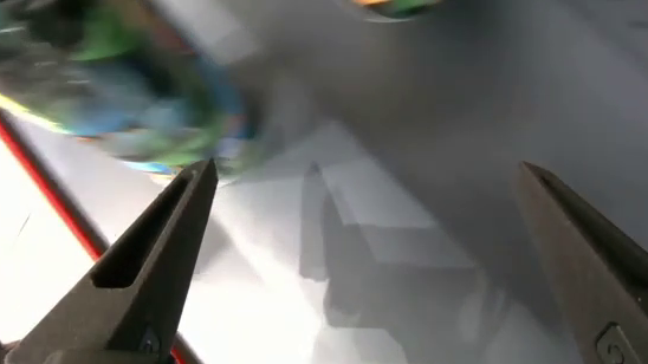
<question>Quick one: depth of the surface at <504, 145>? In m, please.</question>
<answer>0.228 metres</answer>
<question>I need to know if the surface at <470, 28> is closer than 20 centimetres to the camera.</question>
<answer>nope</answer>
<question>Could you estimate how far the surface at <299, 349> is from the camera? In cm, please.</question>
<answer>20.7 centimetres</answer>
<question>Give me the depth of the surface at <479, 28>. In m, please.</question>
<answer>0.246 metres</answer>
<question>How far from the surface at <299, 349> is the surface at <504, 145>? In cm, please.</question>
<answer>16.6 centimetres</answer>
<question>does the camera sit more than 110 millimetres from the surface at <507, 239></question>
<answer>yep</answer>
